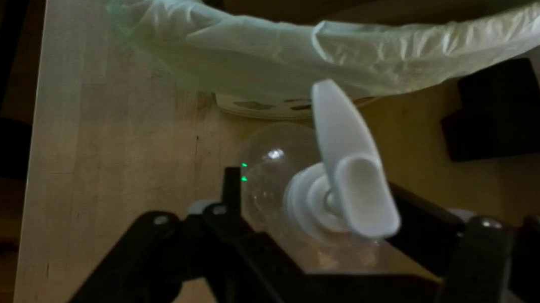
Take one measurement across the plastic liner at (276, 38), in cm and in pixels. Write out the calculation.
True size: about 19.6 cm
Edge pixels: (121, 26), (513, 57)
Size in pixels = sqrt((513 - 121)^2 + (57 - 26)^2) = 393 px
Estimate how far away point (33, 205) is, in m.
0.349
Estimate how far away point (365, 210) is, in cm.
13.0
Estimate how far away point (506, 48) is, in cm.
17.7
